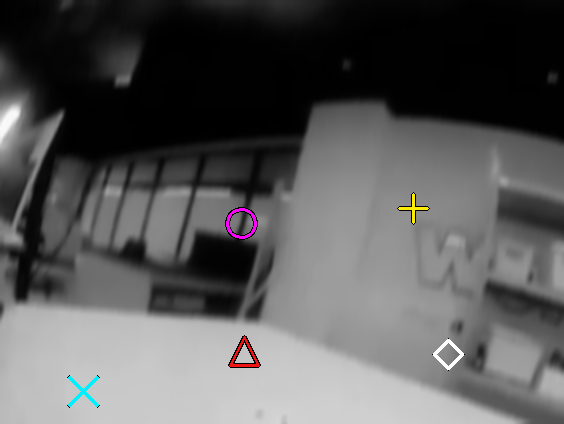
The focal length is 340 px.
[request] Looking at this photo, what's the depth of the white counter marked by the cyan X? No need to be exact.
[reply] Around 0.3 m.
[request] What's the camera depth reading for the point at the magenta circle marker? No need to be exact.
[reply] The point at the magenta circle marker sits about 4.1 m away.
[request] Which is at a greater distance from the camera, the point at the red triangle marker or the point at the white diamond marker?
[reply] Looks like the point at the white diamond marker.
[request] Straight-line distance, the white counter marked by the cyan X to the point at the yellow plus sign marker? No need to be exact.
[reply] About 2.9 m.
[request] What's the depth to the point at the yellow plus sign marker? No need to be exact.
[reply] Its depth is about 2.8 m.
